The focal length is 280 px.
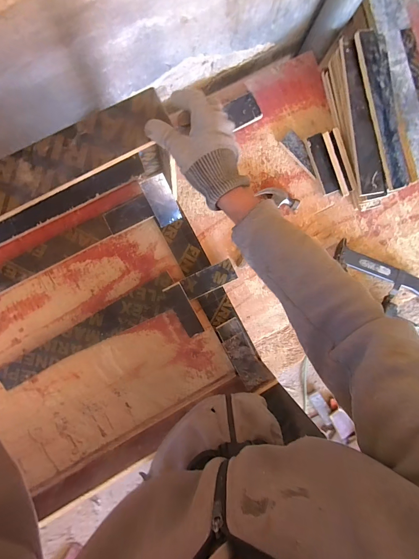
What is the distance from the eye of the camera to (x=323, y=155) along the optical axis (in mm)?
767

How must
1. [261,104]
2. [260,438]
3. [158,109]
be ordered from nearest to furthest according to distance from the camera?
1. [158,109]
2. [260,438]
3. [261,104]

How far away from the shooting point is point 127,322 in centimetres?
73.7

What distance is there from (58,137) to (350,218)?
0.77 meters

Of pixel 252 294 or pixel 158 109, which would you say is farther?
pixel 252 294

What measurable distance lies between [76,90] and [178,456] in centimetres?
72.3

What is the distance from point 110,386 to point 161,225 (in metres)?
0.46

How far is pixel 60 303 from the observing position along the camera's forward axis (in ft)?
2.44

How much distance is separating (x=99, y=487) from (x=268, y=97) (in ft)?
3.48

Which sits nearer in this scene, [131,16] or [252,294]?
[131,16]

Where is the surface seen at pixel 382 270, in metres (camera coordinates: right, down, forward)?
(0.497, -0.026, 0.798)

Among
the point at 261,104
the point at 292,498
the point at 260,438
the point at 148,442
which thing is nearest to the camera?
the point at 292,498

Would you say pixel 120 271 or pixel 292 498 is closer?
pixel 292 498

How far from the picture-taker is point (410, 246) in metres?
0.85

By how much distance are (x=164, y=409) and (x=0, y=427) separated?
43.0 cm

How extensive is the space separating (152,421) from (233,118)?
85.3 cm

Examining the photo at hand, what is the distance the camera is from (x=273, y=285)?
36.7 cm

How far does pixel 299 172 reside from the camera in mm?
797

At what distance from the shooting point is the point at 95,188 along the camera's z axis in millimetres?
720

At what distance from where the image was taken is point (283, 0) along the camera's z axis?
2.041 feet

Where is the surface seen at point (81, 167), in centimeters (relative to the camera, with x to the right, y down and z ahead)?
(-16.7, -14.6, 36.3)

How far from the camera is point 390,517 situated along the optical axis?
18.5cm

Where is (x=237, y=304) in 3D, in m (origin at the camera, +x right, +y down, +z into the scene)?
(0.080, 0.071, 0.795)
